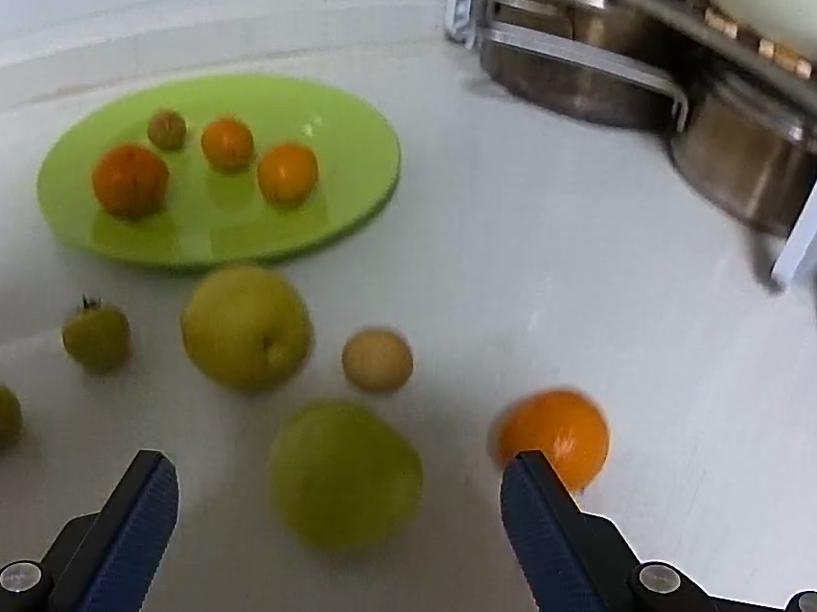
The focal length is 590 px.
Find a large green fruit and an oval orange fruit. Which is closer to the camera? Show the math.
Large green fruit: at (343, 476), depth ≈ 16.6 cm
Oval orange fruit: at (285, 173), depth ≈ 31.0 cm
Comparison: 16.6 < 31.0
Answer: large green fruit
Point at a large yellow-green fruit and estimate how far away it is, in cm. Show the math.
Pixel: (247, 333)
Edges: (190, 296), (304, 360)
Size in pixels = sqrt((304 - 190)^2 + (360 - 296)^2) = 131 px
Physical size ≈ 5.1 cm
Distance from the camera = focal length * physical size / size in pixels = 590 * 5.1 / 131 = 23.0 cm
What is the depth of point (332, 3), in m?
0.50
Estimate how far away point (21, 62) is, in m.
0.42
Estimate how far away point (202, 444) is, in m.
0.22
